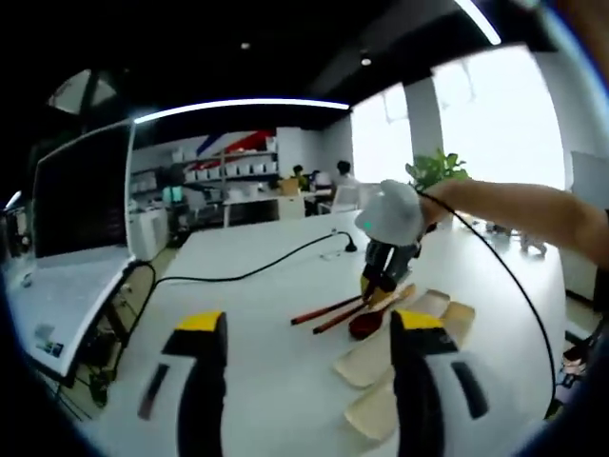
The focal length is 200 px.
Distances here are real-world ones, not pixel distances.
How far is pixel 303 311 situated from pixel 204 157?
5.241m

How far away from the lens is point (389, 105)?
296.5 cm

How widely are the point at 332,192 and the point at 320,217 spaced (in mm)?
2043

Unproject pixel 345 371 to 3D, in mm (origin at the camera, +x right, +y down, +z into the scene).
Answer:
(41, 167, 179)

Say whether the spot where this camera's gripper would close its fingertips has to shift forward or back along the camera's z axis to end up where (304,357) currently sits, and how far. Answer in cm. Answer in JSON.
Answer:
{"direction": "forward", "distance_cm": 8.3}

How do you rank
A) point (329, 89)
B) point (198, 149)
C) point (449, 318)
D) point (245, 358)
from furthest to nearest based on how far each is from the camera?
point (198, 149) → point (329, 89) → point (449, 318) → point (245, 358)

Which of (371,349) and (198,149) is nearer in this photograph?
(371,349)

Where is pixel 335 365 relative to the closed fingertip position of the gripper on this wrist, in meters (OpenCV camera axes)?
(0.032, 0.115, 0.067)

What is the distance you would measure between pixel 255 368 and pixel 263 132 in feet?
18.220

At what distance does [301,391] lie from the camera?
15.5 cm

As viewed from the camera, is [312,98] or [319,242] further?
[312,98]

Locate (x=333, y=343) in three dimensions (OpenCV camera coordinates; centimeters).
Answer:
(3.1, 15.7, 23.0)

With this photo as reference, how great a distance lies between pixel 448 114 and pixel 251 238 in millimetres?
2925

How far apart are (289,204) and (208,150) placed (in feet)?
10.636

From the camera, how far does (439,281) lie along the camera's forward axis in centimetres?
34.1

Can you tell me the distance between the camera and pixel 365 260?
30.4cm

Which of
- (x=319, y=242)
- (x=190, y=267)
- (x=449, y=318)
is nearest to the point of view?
(x=449, y=318)

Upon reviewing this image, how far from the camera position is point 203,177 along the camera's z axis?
14.568 feet

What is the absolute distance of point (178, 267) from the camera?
0.480 meters

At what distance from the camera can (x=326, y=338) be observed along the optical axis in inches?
9.47

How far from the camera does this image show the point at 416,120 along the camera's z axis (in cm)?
248.4

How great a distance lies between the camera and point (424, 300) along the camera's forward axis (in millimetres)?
289

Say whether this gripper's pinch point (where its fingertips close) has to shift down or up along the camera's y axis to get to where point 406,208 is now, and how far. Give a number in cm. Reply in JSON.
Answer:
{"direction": "up", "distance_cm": 6.8}

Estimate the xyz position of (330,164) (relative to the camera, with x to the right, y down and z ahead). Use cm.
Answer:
(56.5, -168.1, 530.2)

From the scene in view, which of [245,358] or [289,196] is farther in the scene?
[289,196]

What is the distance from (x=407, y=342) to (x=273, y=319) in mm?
259

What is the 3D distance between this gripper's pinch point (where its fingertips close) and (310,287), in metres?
0.271
